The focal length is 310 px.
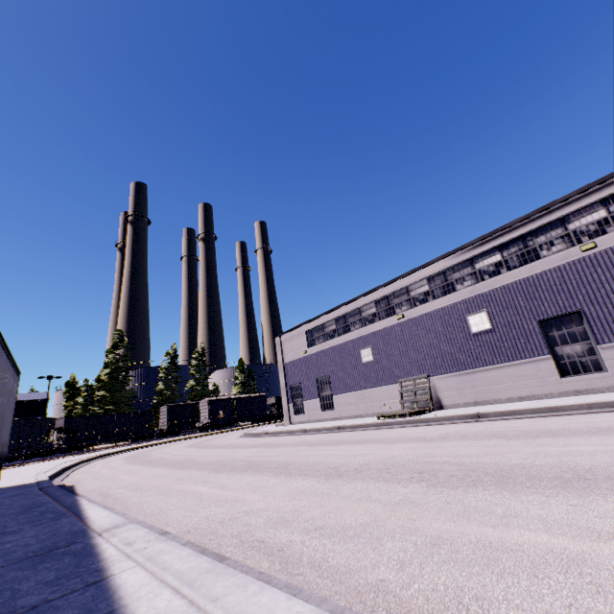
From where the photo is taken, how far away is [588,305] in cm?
1215

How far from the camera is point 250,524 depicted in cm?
376

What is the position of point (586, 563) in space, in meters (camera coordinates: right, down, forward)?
(1.85, 1.69, 2.03)

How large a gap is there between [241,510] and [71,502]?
3342 mm

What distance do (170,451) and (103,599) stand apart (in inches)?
806

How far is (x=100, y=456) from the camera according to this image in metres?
22.8

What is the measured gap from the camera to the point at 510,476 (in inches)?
162

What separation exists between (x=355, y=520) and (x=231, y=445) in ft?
50.0

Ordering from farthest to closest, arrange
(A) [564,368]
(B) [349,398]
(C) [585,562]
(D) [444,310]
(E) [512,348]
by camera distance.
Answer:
1. (B) [349,398]
2. (D) [444,310]
3. (E) [512,348]
4. (A) [564,368]
5. (C) [585,562]

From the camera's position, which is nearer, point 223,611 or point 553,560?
point 223,611

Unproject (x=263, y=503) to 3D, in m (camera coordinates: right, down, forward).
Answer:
(-0.65, 2.94, 4.61)

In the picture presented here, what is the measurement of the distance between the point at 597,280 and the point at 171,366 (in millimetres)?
58090

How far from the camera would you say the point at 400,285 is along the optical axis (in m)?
18.9

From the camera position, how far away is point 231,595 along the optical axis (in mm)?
1726

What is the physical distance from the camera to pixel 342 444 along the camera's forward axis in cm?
1017

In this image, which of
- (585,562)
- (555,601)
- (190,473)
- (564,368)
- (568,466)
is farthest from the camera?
(564,368)

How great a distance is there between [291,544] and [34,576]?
2.12 m

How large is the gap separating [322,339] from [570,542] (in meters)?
21.8

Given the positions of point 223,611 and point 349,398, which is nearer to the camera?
point 223,611

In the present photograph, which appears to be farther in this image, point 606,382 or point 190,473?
point 606,382

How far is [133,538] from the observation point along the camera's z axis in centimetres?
294

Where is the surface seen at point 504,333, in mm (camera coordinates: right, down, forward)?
(9201, 1231, 14328)

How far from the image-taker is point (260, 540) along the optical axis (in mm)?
3213
